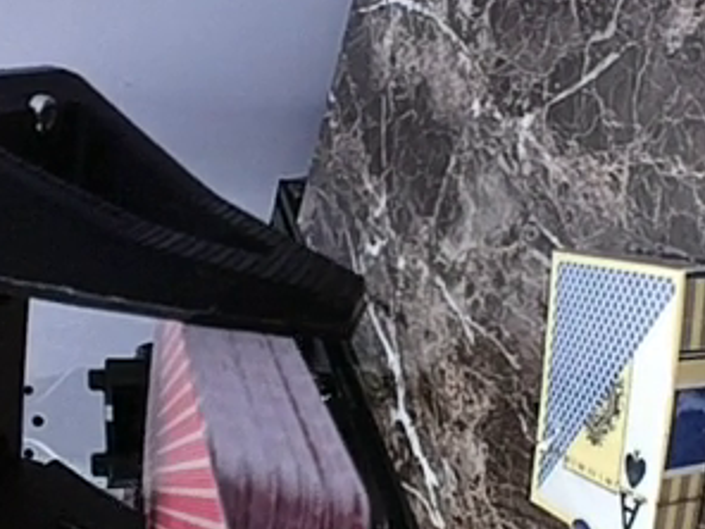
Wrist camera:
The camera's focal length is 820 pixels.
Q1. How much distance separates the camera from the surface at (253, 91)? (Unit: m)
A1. Approximately 0.577 meters.

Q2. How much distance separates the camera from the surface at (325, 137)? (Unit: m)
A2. Approximately 0.554 meters.

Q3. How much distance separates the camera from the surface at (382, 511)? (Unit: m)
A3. Approximately 0.435 meters.

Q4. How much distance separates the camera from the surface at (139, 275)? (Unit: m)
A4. Approximately 0.106 meters.

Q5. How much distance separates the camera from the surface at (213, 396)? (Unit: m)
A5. Approximately 0.092 meters.

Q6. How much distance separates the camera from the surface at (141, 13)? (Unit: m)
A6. Approximately 0.518 meters.

